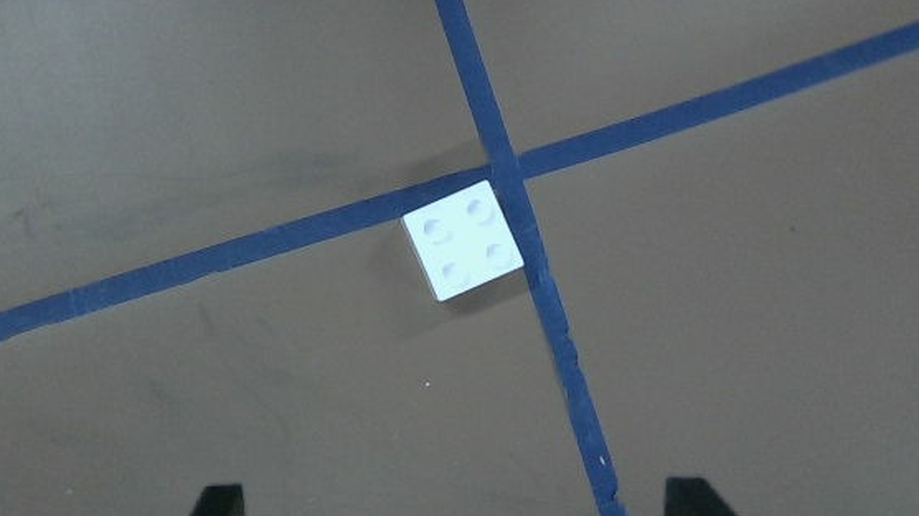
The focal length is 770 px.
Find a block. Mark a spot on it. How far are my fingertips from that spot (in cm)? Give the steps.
Where the fingertips would meet: pixel (450, 506), depth ≈ 16.0 cm
Block: pixel (462, 239), depth ≈ 26.0 cm
Forward = object depth - fingertip depth = 26.0 - 16.0 = 10.0 cm
Right of the fingertips ≈ 1.1 cm
Down from the fingertips ≈ -5.5 cm
Total distance = sqrt(forward^2 + right^2 + down^2) = sqrt(10.0^2 + 1.1^2 + (-5.5)^2) = 11.5 cm
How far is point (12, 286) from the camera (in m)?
0.272
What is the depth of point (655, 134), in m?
0.284
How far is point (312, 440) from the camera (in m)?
0.274
